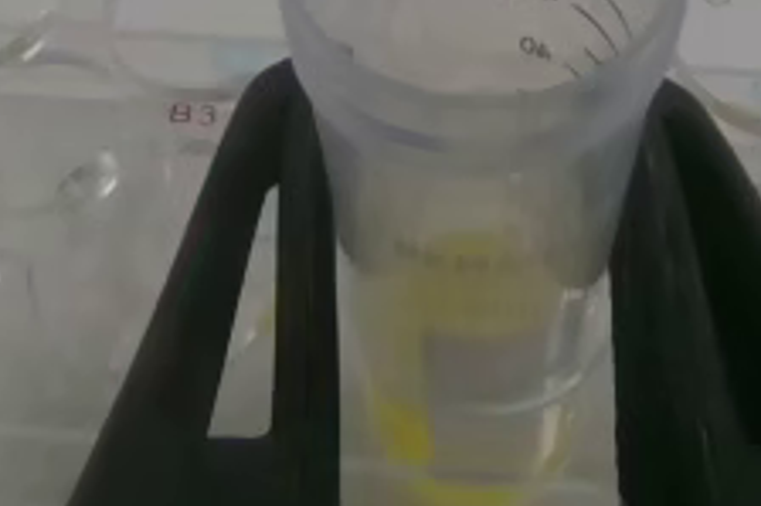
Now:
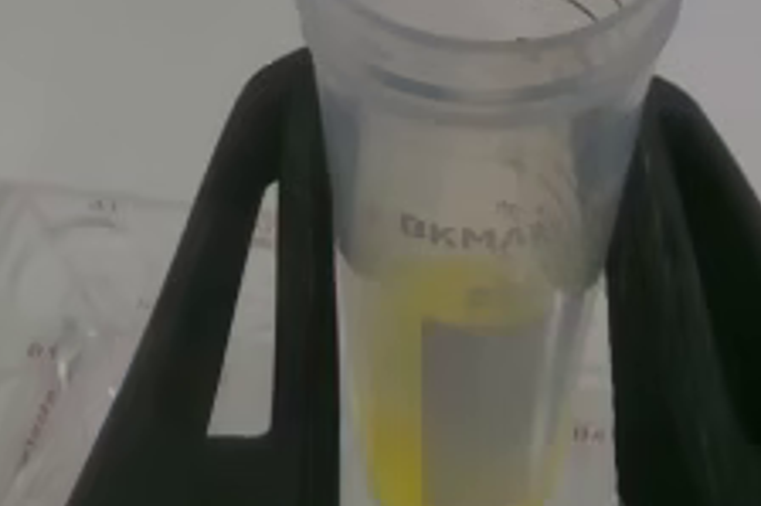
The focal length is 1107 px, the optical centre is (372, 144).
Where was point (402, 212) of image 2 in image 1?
moved
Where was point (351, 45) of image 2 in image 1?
moved
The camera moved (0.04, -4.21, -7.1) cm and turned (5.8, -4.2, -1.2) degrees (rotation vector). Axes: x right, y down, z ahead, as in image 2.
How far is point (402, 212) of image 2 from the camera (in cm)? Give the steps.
Same point in image 1: it moved, so can't triangulate
Depth by eye: about 11.1 cm
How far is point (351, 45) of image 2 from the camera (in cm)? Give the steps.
Same point in image 1: it moved, so can't triangulate
Depth by eye: about 10.2 cm
